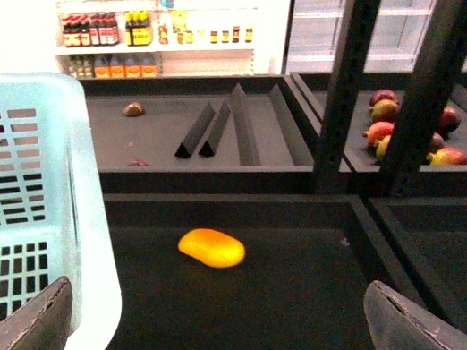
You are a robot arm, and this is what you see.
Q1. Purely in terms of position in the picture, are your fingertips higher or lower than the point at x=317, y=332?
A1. higher

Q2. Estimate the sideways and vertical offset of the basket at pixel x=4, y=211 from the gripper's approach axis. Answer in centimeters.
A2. 22 centimeters left, then 14 centimeters down

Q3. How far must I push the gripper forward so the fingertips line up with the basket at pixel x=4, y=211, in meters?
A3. about 0.28 meters

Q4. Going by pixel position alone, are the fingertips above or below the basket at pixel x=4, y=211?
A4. below

